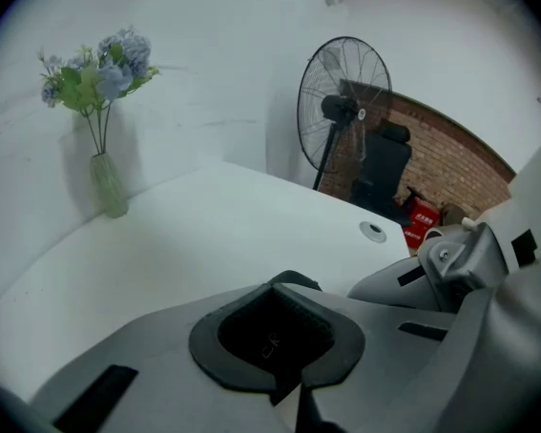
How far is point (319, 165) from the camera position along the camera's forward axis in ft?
2.660

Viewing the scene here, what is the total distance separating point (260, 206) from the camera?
296mm

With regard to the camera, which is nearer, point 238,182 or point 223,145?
point 238,182

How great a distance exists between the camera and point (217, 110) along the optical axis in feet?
1.209

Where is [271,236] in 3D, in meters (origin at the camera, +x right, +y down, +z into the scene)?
(0.002, 0.032, 0.236)

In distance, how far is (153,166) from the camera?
28.1 cm

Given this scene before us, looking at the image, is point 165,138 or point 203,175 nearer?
point 165,138

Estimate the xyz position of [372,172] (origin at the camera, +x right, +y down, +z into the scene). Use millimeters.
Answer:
(914, -392, 1106)

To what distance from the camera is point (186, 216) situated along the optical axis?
241 millimetres

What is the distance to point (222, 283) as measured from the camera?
0.161 m

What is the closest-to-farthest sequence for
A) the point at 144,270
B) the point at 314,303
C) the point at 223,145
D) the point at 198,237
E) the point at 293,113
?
the point at 314,303
the point at 144,270
the point at 198,237
the point at 223,145
the point at 293,113

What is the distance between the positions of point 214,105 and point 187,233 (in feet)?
1.286

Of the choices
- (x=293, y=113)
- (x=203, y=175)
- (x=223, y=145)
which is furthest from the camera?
(x=293, y=113)

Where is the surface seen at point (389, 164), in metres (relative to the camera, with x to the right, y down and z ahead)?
(1.069, -0.459, 1.037)

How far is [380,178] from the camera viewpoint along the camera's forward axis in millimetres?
1101

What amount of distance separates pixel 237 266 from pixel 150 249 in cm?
13.6

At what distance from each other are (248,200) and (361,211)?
0.278 meters

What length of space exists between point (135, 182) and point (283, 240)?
0.357 metres

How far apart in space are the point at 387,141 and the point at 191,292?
5.224 feet

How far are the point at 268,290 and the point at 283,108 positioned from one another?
34.59 inches

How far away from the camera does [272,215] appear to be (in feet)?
0.912

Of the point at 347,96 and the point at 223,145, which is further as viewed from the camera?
the point at 347,96

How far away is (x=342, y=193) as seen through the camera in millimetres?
1438
